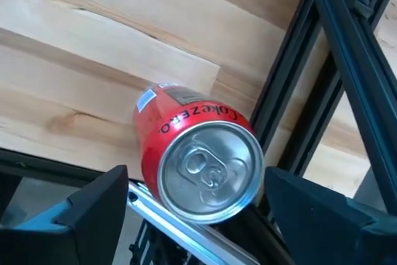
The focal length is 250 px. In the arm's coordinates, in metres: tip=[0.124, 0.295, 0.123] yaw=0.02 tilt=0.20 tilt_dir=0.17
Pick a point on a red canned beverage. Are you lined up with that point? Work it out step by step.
Red canned beverage: at (189, 140)
Spot straight below the gripper: (195, 163)
Gap right in the image: about -0.003 m
Gap up in the image: about 0.012 m
Image right, in the arm's axes = (cos(yaw), sin(yaw)) = (cos(0.02), sin(0.02)) = (1.000, 0.020)
Image up, in the arm's axes = (-sin(yaw), cos(yaw)) = (-0.020, 1.000)
Move = gap right * image right + gap up * image up = -0.003 * (1.000, 0.020) + 0.012 * (-0.020, 1.000) = (-0.003, 0.012) m
Target = tip + move = (0.124, 0.295) + (-0.003, 0.012) = (0.121, 0.307) m
Length of the move = sqrt((-0.003)^2 + 0.012^2) = 0.012 m
Lined up (within 0.02 m)? 0.012 < 0.02, so yes
